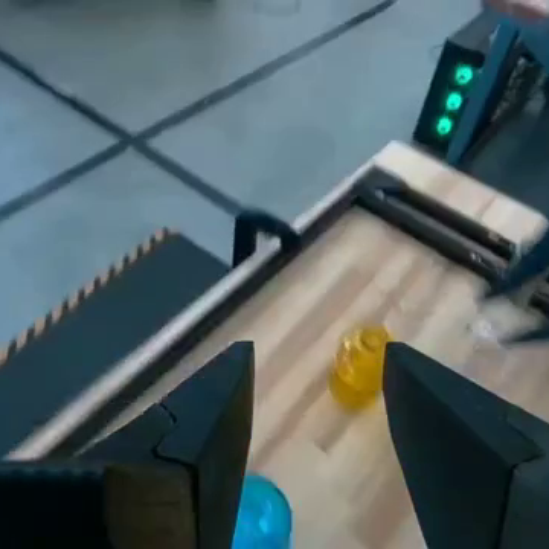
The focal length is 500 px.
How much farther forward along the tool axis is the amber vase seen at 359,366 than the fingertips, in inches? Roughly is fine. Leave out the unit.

14

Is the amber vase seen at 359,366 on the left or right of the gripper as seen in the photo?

right

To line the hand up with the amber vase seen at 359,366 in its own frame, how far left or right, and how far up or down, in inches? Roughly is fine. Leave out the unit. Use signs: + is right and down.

3, 8

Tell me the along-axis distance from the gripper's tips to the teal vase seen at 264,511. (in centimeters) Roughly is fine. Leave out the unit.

19

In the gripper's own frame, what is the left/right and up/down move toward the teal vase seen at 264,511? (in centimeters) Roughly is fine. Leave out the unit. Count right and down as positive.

-2, 24

